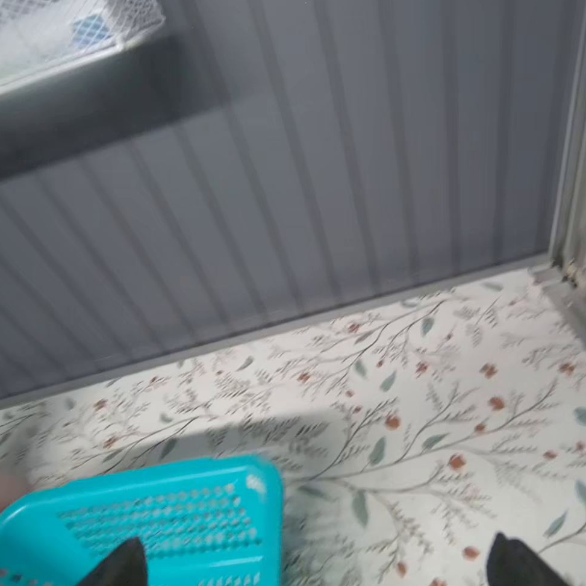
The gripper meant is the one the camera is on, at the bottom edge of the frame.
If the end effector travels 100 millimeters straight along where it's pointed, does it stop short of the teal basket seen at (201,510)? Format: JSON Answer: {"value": true}
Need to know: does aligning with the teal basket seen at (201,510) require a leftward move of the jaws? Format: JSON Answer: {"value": true}
